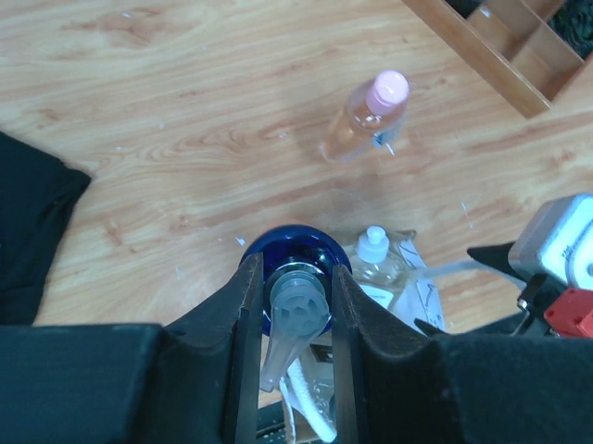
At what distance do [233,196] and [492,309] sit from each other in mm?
415

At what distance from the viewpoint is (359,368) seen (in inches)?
2.78

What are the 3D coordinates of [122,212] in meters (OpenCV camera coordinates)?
(-0.240, -0.017, 0.482)

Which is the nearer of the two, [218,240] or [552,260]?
[552,260]

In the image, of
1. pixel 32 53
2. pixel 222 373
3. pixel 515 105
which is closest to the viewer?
pixel 222 373

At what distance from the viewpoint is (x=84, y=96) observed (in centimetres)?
48.2

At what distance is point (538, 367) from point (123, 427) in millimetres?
40

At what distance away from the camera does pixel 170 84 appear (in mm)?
496

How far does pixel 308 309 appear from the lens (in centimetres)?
14.1

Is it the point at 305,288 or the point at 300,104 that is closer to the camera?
the point at 305,288

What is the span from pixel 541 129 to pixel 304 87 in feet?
1.24

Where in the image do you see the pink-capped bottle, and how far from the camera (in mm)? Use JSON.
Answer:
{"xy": [364, 116], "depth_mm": 352}

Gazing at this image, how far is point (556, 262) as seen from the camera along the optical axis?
154mm

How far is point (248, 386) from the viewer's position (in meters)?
0.09

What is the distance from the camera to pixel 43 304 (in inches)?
18.31

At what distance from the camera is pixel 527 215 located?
55.0 cm

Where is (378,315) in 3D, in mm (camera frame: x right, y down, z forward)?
(19, 23, 90)

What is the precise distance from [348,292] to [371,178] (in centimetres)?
43.3
